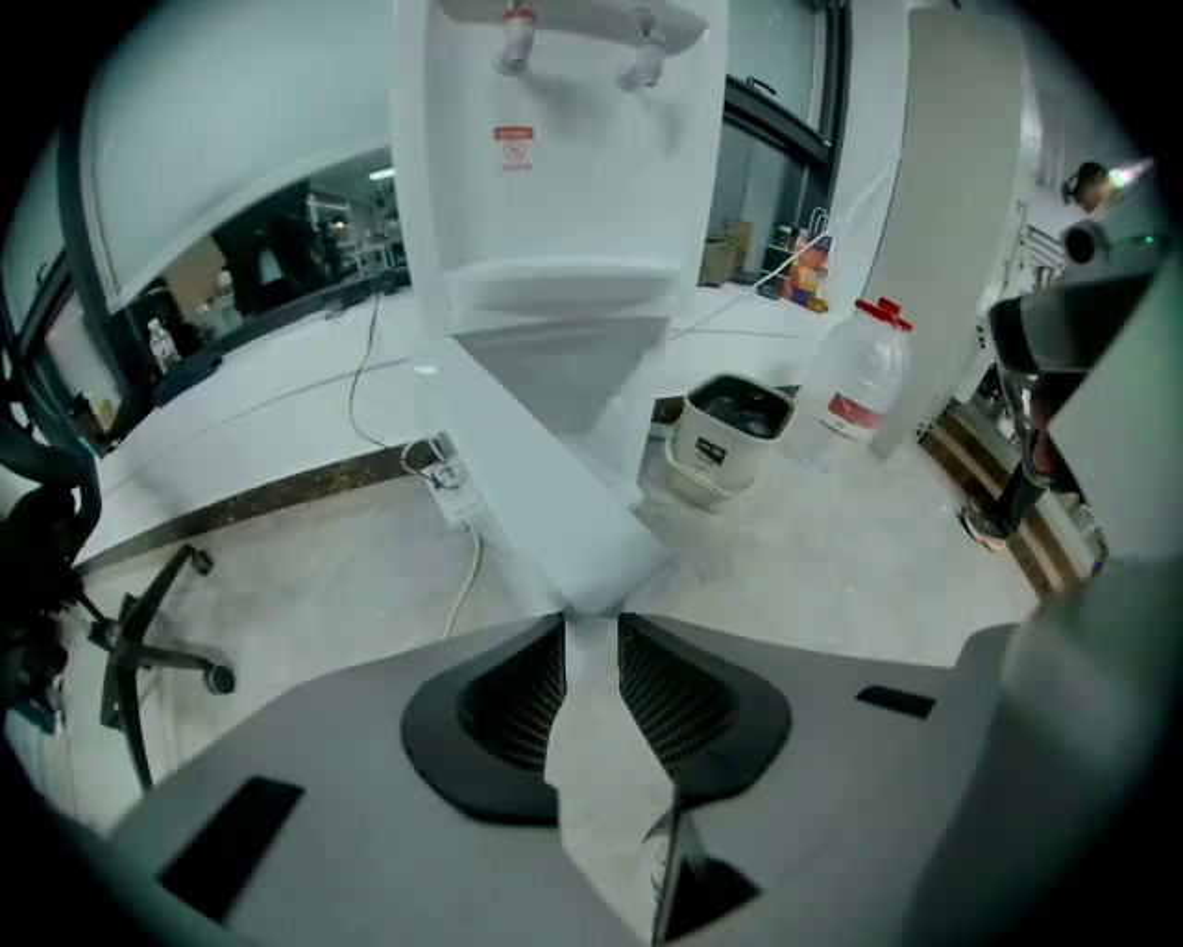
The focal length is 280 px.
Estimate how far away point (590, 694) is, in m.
0.347
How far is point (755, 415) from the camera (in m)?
0.601
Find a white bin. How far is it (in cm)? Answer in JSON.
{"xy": [725, 435], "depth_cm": 45.4}
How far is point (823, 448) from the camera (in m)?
0.654
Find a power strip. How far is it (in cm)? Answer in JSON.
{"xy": [446, 472], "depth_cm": 59.7}
